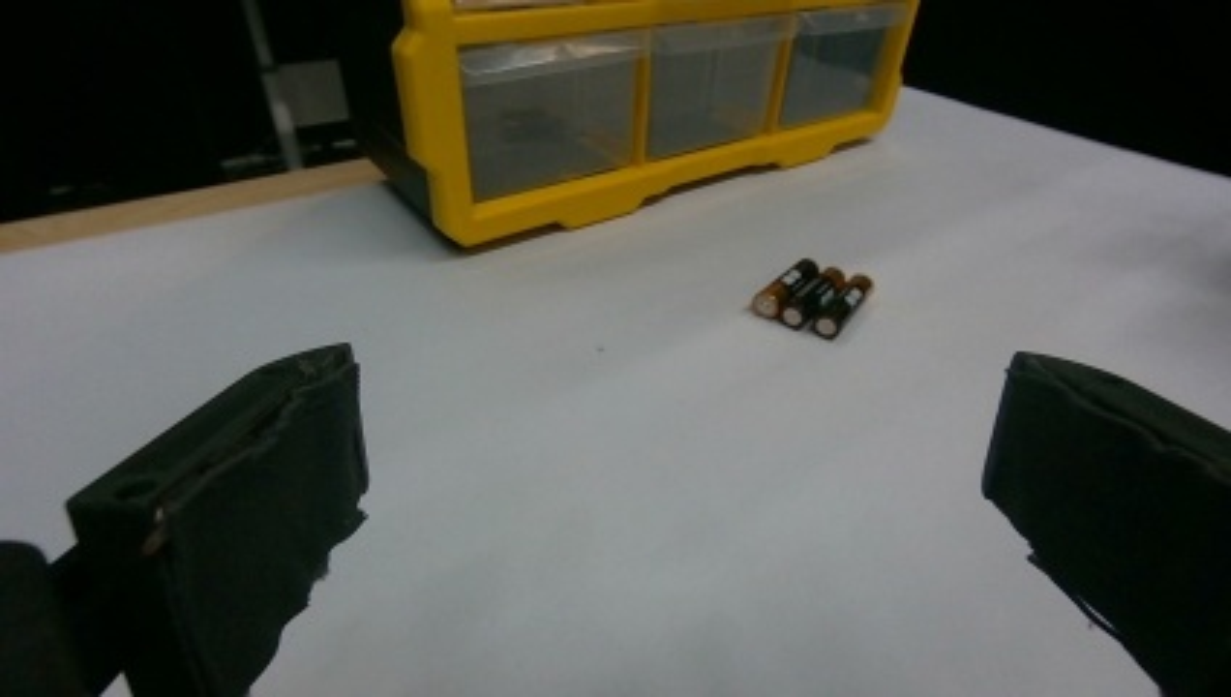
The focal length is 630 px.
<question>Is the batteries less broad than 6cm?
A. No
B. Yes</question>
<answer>B.</answer>
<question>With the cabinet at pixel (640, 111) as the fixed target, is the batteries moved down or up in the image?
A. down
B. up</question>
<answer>B.</answer>
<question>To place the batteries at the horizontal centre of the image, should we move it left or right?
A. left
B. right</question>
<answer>A.</answer>
